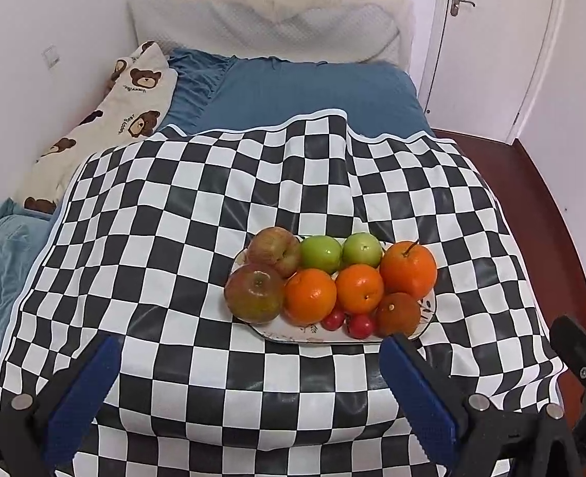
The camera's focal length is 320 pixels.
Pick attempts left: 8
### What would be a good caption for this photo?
Plate of fruit on a checkered cloth

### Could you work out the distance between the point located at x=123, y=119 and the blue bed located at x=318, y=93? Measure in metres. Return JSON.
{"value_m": 0.845}

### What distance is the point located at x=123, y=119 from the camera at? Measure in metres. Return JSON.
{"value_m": 1.095}

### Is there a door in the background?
Yes, there is a white door at the back of the room.

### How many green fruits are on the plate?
Two green fruits

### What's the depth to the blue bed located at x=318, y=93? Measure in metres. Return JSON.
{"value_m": 1.284}

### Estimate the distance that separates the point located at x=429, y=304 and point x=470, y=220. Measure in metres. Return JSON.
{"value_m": 0.162}

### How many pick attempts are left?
8 pick attempts

